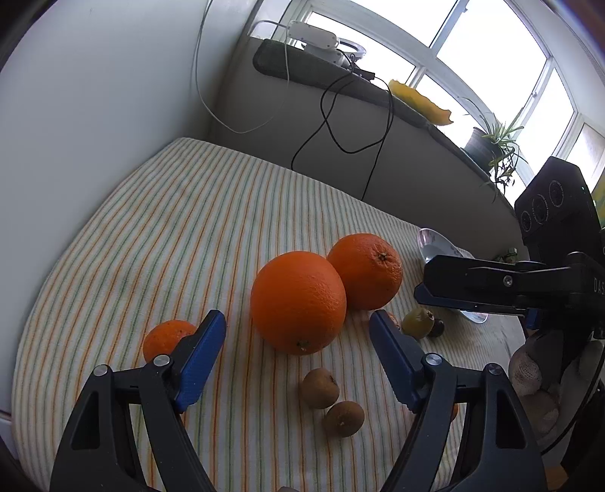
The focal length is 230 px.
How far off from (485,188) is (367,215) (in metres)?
0.561

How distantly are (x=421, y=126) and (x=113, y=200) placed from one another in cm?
61.1

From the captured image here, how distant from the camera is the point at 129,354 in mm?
106

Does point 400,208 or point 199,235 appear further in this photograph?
point 400,208

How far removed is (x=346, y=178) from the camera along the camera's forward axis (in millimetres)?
569

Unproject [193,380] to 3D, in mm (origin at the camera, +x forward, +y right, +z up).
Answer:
(67, -38, -46)

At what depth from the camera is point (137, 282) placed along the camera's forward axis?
0.140m

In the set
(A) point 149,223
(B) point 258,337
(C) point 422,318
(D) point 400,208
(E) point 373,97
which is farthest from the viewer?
(D) point 400,208

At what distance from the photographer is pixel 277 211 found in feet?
0.860

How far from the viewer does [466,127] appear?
3.450ft

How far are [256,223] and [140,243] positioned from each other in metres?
0.118

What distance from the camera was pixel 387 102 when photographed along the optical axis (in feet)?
1.373

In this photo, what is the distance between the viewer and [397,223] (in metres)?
0.383

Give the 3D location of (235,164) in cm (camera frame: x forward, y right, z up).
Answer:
(29.7, -8.7, 11.9)

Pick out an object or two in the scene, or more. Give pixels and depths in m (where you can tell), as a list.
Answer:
- yellow dish [420, 102]: 0.443 m
- white wall [95, 95]
- potted plant [492, 144]
- small mandarin [168, 338]: 0.100 m

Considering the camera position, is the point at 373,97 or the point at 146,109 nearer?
the point at 146,109

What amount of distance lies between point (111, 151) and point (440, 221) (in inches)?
32.22

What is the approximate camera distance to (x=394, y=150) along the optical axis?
1.664 ft
